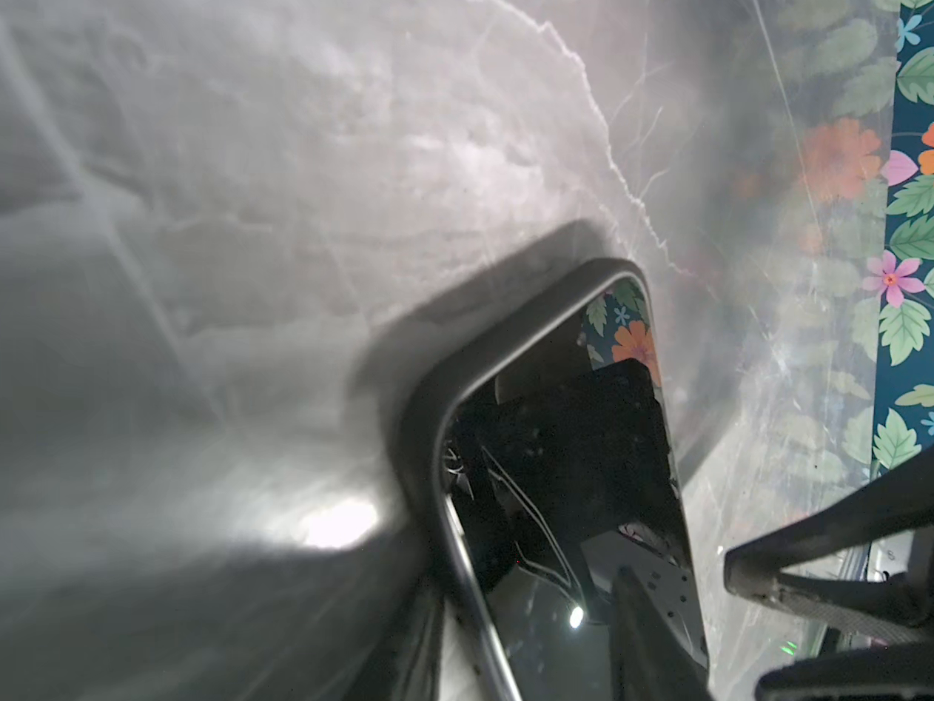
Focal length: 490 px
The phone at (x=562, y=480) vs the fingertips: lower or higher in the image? The phone at (x=562, y=480) is higher in the image.
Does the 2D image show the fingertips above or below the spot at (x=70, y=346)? The fingertips appear below the spot at (x=70, y=346) in the 2D image.
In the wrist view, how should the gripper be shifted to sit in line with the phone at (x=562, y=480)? The move is 9 mm to the right and 6 mm up.
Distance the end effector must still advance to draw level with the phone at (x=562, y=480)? About 23 mm, forward only.
